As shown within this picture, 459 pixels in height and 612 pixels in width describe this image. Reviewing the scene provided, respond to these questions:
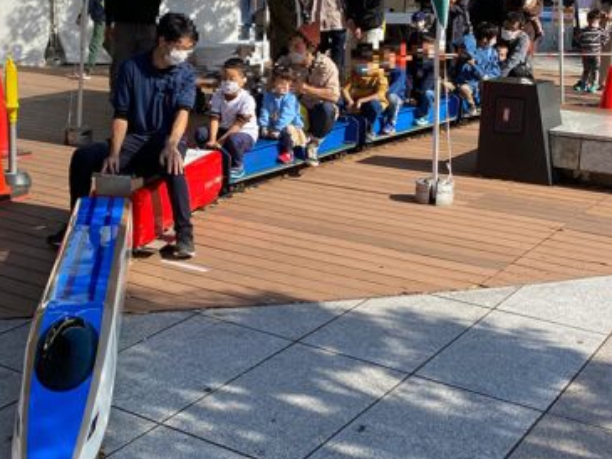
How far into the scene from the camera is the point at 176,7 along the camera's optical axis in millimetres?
19844

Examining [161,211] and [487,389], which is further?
[161,211]

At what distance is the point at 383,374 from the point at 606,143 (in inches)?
199

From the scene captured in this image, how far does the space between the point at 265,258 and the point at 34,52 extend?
1308 centimetres

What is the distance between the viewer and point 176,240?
651 cm

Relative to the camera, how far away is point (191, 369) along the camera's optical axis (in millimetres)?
4773

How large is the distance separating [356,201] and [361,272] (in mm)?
2025

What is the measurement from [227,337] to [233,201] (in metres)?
3.14

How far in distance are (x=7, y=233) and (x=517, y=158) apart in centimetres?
512

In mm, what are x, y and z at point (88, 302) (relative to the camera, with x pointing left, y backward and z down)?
(973, -4104, 327)

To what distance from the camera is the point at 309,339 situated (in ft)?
17.2

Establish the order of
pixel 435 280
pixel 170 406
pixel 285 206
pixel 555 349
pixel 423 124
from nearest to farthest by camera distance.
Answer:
pixel 170 406 → pixel 555 349 → pixel 435 280 → pixel 285 206 → pixel 423 124

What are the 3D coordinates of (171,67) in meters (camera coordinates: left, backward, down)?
(0.92, -6.32, -1.11)

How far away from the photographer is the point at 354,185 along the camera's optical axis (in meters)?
9.08

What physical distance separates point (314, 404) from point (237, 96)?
440 centimetres

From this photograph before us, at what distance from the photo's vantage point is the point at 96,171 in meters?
6.20

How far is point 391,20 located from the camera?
19435mm

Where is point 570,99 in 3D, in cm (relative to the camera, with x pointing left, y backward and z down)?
(-422, -1545, -210)

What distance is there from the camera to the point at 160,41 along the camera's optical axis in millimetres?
6193

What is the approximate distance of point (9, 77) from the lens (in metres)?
7.51

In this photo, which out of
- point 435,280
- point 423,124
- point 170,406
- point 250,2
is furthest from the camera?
point 250,2

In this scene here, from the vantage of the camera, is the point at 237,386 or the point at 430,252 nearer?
the point at 237,386
